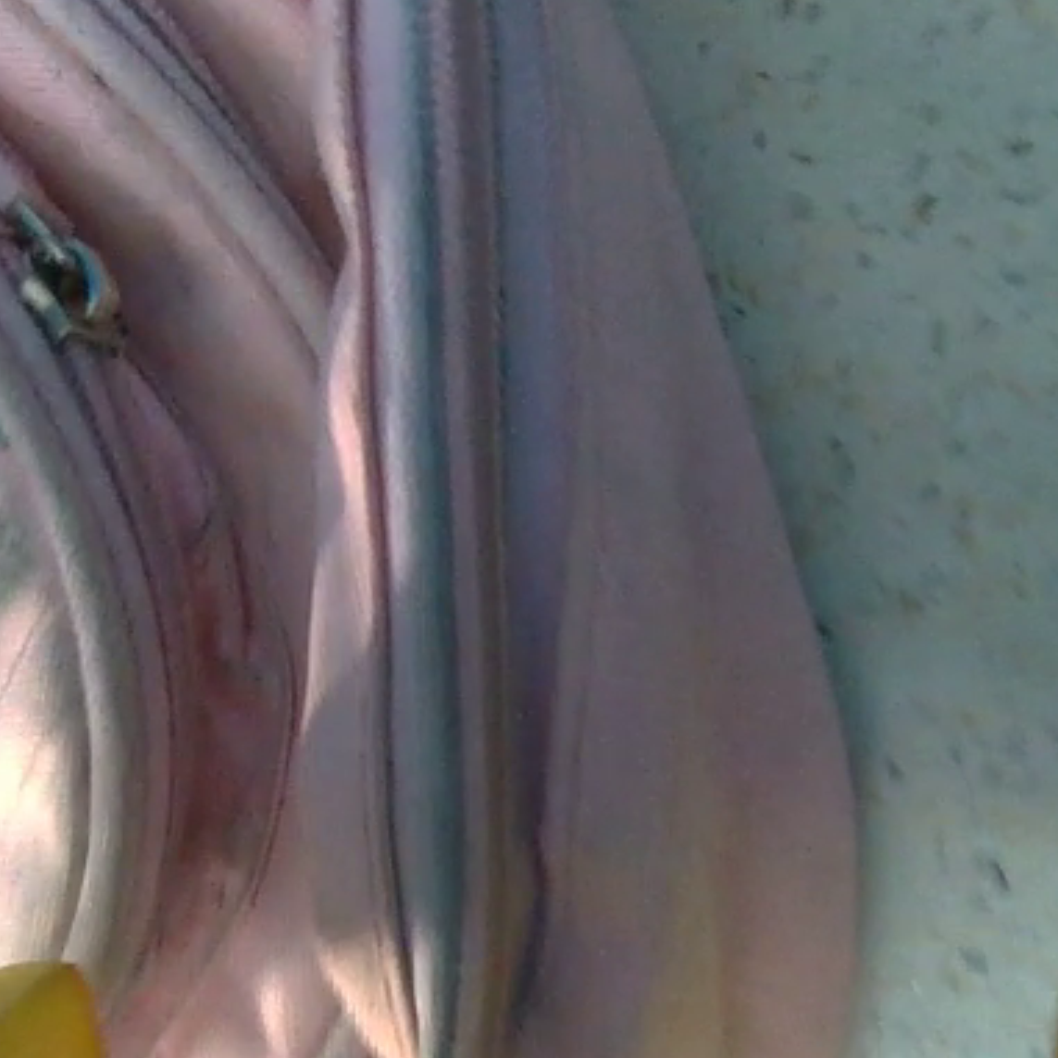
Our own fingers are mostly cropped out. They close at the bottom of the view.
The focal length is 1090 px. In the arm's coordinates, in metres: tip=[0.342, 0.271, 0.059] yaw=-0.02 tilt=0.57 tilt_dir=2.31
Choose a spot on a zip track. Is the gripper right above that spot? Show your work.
Zip track: pixel (481, 631)
Spot straight below the gripper: (575, 1017)
Offset right in the image ≈ -0.005 m
Offset up in the image ≈ 0.034 m
Image right, in the arm's axes = (cos(yaw), sin(yaw)) = (cos(-0.02), sin(-0.02)) = (1.000, -0.020)
Image up, in the arm's axes = (-sin(yaw), cos(yaw)) = (0.020, 1.000)
Move = offset right * image right + offset up * image up = -0.005 * (1.000, -0.020) + 0.034 * (0.020, 1.000) = (-0.004, 0.034) m
New position = tip + move = (0.342, 0.271) + (-0.004, 0.034) = (0.338, 0.305) m
Length of the move = sqrt((-0.004)^2 + 0.034^2) = 0.034 m
Lined up (within 0.02 m)? 0.034 >= 0.02, so no
